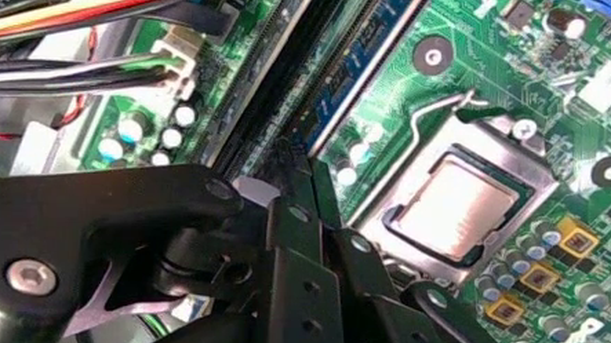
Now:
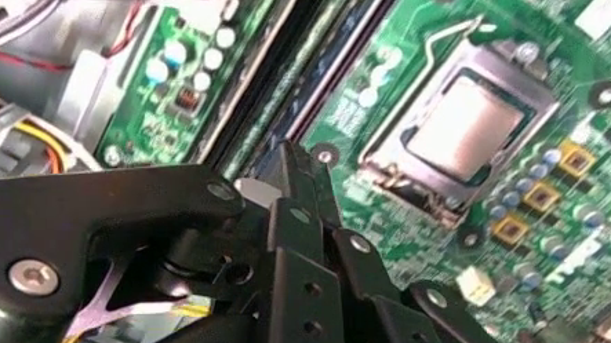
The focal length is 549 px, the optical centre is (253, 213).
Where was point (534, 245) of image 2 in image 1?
[531, 324]
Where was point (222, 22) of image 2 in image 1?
[179, 102]
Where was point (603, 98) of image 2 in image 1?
[608, 176]
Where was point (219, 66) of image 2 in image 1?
[181, 142]
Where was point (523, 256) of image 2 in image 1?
[519, 335]
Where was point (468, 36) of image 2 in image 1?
[457, 112]
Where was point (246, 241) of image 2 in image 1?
on the gripper
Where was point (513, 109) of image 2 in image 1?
[508, 188]
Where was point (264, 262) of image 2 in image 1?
on the gripper
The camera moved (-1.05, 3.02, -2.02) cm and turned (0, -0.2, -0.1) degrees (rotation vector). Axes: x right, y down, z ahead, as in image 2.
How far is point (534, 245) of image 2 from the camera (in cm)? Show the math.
In image 1: (531, 324)
Lens distortion: small
Without the rotation = (531, 324) rotated by (0, 0.2, 0.1) degrees = (533, 325)
Parallax in y = 325 - 245 = 80 px
Pixels from centre = 325 - 213 = 112 px
Depth = (focal length × move down - pixels from centre × move ahead) / parallax = (549 × 3.02 - 112 × (-2.02)) / 80 = (1657.98 - (-226.24)) / 80 = 1884.22 / 80 = 23.6 cm
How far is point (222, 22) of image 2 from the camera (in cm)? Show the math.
In image 1: (179, 102)
Lens distortion: small
Without the rotation = (179, 102) rotated by (0, 0.2, 0.1) degrees = (181, 102)
Parallax in y = 102 - 22 = 80 px
Pixels from centre = 102 - 213 = -111 px
Depth = (focal length × move down - pixels from centre × move ahead) / parallax = (549 × 3.02 - (-111) × (-2.02)) / 80 = (1657.98 - 224.22) / 80 = 1433.76 / 80 = 17.9 cm
